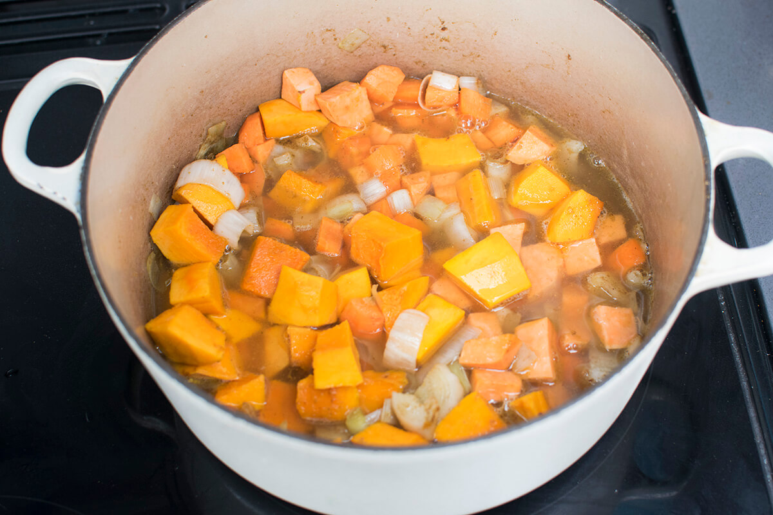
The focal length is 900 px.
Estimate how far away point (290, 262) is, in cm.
40.4
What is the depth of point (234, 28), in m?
0.414
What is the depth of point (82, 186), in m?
0.330
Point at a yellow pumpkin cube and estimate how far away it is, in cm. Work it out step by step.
Position in the image: (489, 271)
Edges: (446, 261), (530, 282)
Apparent size = √((530 − 446)² + (282 − 261)²) = 87 px
Real size ≈ 3.8 cm
Distance = focal length × real size ÷ apparent size = 900 × 3.8 ÷ 87 = 39.3 cm
